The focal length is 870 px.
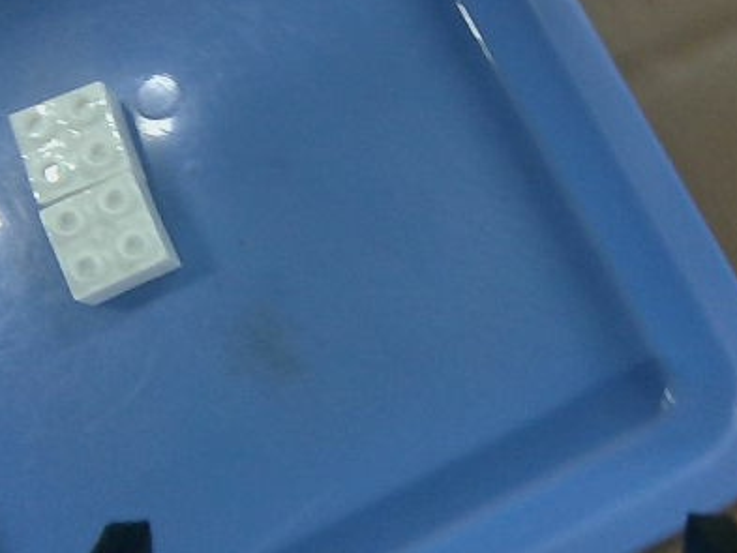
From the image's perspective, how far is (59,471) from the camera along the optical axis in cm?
28.3

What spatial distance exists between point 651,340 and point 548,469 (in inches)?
2.07

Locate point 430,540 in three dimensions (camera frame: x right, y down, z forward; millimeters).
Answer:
(19, 82, 278)

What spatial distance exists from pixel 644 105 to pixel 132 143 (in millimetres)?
173

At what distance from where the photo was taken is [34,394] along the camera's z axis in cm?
28.6

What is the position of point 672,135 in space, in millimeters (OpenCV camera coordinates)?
(102, -47, 293)

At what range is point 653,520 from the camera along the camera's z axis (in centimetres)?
25.0

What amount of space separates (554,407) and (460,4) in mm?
139

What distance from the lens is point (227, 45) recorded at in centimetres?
29.8

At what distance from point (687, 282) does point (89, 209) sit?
0.18 m

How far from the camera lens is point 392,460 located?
0.28 m

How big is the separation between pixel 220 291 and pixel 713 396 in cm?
15.6

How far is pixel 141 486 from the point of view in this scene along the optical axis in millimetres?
282

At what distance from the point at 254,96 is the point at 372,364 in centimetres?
9.9

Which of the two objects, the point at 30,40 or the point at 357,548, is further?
the point at 30,40

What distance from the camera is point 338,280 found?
288mm

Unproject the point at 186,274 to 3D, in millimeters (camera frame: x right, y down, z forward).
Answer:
(-61, -1, 289)

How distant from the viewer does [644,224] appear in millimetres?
263

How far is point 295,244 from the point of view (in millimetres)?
290
